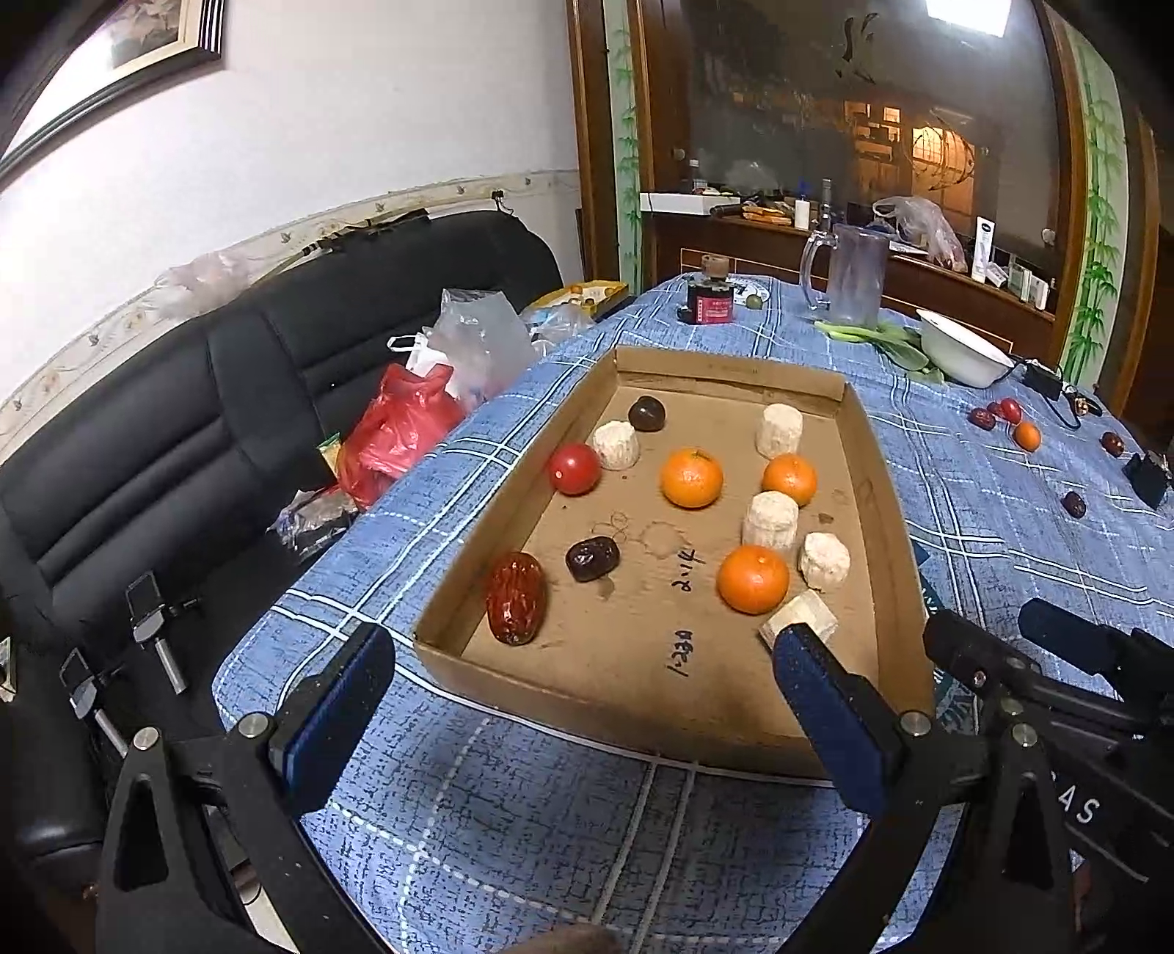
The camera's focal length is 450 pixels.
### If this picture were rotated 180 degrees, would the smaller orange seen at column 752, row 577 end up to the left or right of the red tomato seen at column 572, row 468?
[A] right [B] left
[B] left

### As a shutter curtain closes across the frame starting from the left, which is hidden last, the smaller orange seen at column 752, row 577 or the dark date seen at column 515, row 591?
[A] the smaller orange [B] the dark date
[A] the smaller orange

